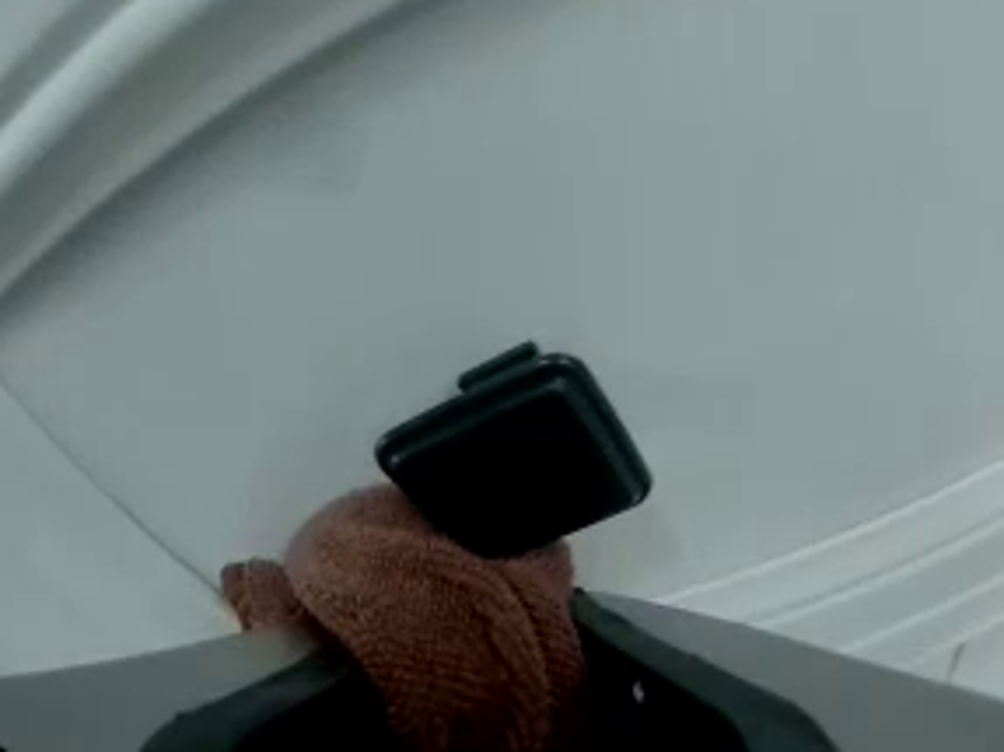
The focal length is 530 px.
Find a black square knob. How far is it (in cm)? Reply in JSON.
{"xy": [512, 452], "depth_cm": 6.8}
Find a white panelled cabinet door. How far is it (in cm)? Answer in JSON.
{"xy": [687, 148], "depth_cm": 6.2}
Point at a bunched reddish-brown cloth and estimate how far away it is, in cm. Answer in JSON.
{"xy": [411, 561], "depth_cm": 6.9}
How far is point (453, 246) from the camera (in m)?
0.07
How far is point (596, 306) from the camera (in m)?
0.07
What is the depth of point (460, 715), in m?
0.06
